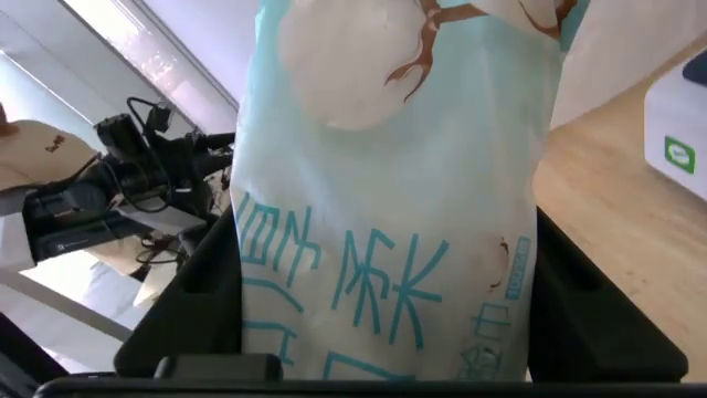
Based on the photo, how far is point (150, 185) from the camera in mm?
490

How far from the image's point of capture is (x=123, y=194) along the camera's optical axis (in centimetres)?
48.2

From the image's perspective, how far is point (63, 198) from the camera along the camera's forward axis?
0.482 meters

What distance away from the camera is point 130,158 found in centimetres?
47.2

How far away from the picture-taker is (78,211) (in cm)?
50.2

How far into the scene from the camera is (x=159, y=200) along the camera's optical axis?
0.496 m

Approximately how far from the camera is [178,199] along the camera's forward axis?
1.663ft

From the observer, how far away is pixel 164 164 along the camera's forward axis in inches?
19.35

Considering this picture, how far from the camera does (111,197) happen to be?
0.482m

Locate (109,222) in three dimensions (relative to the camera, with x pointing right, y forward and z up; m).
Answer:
(-0.341, 0.508, -0.034)
